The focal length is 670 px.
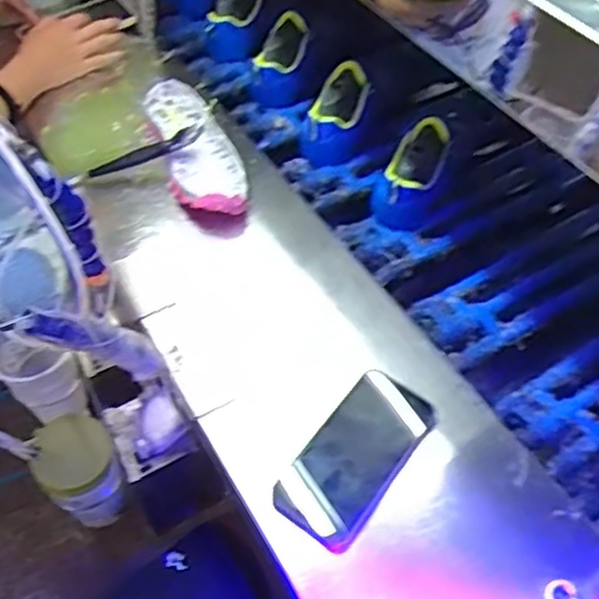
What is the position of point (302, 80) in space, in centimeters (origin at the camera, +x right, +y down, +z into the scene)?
(0.5, -32.5, 99.8)

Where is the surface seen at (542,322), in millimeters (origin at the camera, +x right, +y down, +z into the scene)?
(277, 26, 770)

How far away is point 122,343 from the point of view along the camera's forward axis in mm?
613

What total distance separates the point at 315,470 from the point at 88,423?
0.770 ft

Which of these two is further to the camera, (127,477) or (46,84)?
(46,84)

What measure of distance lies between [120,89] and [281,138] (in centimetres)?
26.4

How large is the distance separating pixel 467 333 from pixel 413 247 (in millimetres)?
135

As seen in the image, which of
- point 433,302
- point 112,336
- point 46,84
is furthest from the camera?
point 46,84

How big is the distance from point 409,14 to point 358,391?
2.456 ft

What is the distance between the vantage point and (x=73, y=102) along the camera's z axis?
102.2 cm

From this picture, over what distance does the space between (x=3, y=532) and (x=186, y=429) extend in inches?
36.13

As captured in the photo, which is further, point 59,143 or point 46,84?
point 46,84

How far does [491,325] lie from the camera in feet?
2.514

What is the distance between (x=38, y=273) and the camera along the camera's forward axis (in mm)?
933

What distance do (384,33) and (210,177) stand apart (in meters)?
0.490

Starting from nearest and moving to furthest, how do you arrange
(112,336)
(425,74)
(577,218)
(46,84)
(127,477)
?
1. (112,336)
2. (127,477)
3. (577,218)
4. (46,84)
5. (425,74)

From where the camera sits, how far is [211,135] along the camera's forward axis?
870 mm

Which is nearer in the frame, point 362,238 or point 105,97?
point 362,238

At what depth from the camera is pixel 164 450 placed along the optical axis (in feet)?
2.216

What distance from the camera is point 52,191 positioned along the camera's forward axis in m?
0.639

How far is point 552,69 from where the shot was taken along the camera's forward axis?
4.131 feet

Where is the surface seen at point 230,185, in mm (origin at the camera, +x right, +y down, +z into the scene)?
(-85, -140, 827)

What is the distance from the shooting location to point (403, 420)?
62.3 centimetres
